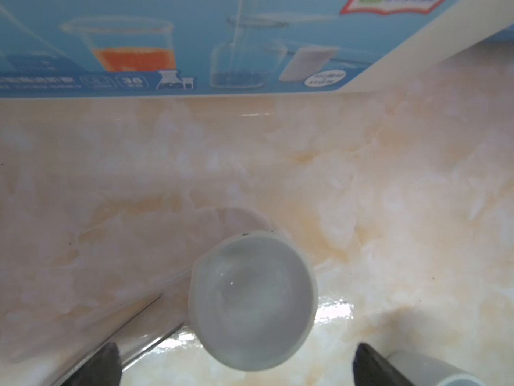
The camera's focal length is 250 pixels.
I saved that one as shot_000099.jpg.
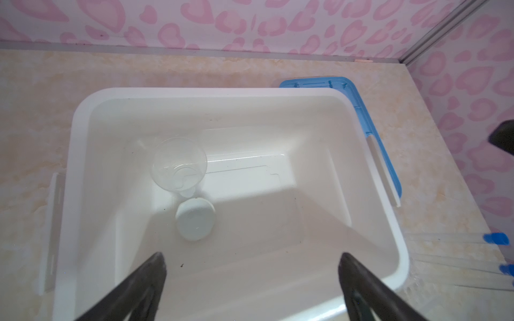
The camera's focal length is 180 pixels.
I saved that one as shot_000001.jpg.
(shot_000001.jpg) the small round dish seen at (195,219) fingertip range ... 9.3 inches.
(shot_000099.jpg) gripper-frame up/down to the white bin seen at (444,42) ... Up: 4.0 inches.
